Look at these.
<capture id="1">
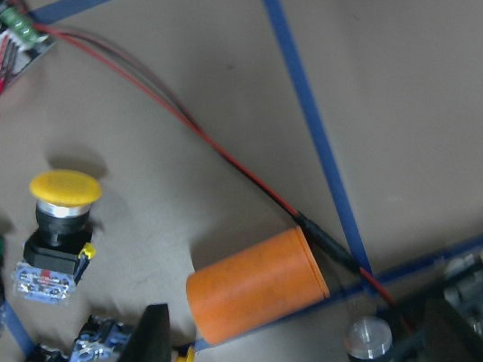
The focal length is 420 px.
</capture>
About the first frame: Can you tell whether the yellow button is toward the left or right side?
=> left
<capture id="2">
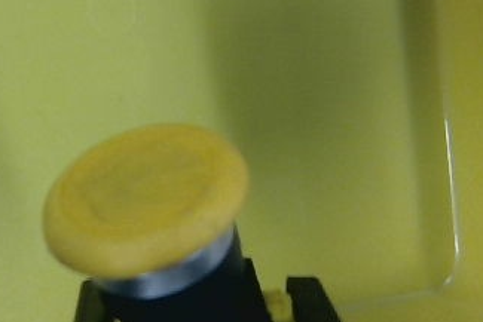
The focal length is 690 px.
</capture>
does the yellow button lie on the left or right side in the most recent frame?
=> left
